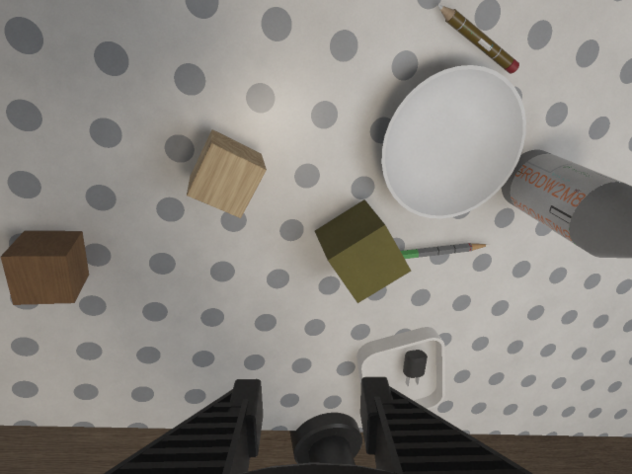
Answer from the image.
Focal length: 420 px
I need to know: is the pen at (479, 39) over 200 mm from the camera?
yes

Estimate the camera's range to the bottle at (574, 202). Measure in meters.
0.336 m

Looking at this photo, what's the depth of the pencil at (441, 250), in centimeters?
43.2 cm

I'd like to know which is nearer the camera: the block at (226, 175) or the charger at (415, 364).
the block

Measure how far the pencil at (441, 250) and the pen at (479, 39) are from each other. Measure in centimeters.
19.9 cm

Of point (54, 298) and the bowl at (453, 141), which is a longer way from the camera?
the bowl at (453, 141)

